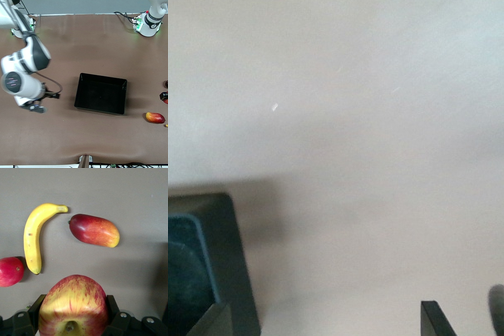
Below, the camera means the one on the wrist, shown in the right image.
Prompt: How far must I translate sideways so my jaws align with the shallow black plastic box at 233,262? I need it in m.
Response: For the shallow black plastic box at 233,262: 0.123 m to the left.

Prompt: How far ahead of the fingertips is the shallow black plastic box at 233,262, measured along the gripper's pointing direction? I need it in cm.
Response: Around 21.6 cm to go.

